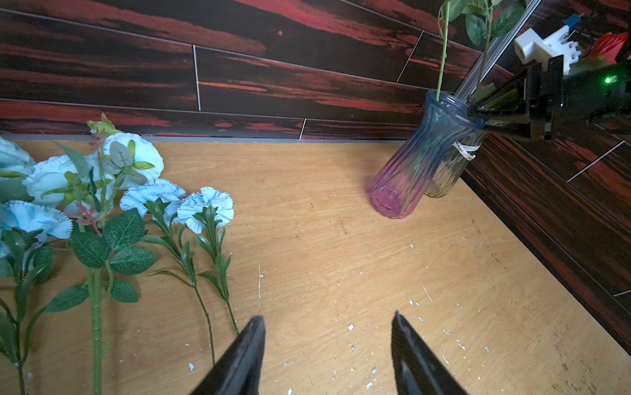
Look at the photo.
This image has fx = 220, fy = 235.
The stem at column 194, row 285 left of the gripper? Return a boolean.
true
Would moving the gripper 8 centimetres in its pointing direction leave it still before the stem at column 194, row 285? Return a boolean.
true
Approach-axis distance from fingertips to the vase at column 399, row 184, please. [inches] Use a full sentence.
Projected onto the approach axis, the distance from the fingertips to the vase at column 399, row 184 comes to 13.0 inches.
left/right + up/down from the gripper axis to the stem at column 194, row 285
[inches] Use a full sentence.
The sideways and vertical offset from the gripper's axis to the stem at column 194, row 285 is 6.3 inches to the left and 4.8 inches down.
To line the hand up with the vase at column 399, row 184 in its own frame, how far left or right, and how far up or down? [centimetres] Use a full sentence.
Aligning the claw with the vase at column 399, row 184 in the gripper's frame takes 14.7 centimetres to the right and 7.9 centimetres down.
